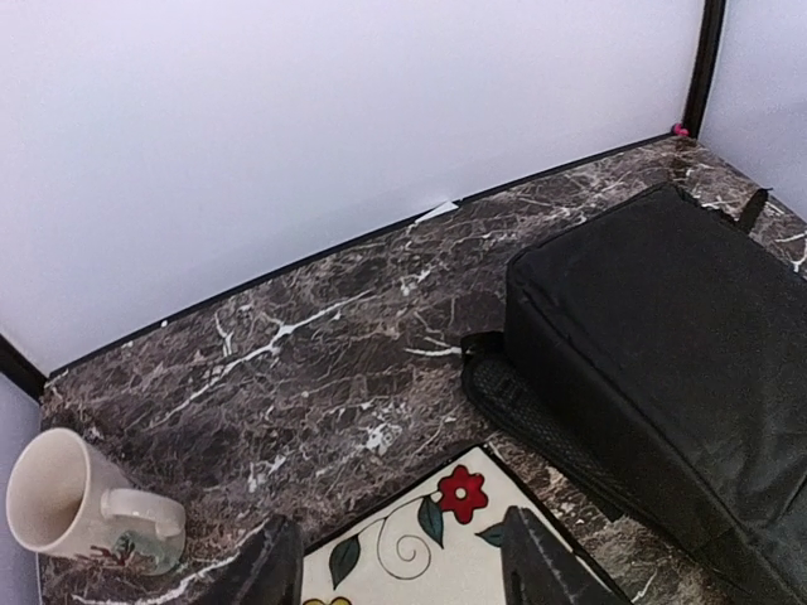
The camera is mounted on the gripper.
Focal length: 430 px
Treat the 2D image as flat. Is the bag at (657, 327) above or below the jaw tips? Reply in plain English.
In the 2D image, the bag at (657, 327) is above the jaw tips.
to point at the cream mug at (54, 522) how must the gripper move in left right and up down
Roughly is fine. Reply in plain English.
I'd say 10 inches left and 6 inches down.
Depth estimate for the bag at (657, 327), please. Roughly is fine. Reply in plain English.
11 inches, roughly.
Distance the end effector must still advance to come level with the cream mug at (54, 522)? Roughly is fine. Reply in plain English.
It's 3 inches.
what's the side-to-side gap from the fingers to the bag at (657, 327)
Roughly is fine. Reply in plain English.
For the bag at (657, 327): 8 inches right.
